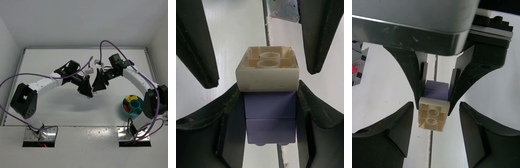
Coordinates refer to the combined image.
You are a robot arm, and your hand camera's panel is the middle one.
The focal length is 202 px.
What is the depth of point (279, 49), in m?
0.15
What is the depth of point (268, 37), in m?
0.40
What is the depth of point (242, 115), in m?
0.12
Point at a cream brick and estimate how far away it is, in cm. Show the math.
Position in the image: (268, 70)
Edges: (236, 69), (298, 69)
Size in the image = 298 - 236 = 62 px
Actual size ≈ 3.2 cm
Depth = focal length * actual size / size in the image = 202 * 3.2 / 62 = 10.4 cm
